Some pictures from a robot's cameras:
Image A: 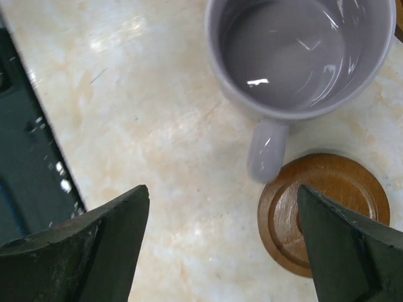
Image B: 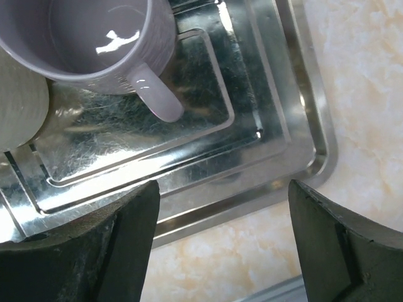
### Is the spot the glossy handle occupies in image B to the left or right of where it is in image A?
Left

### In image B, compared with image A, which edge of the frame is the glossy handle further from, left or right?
Right

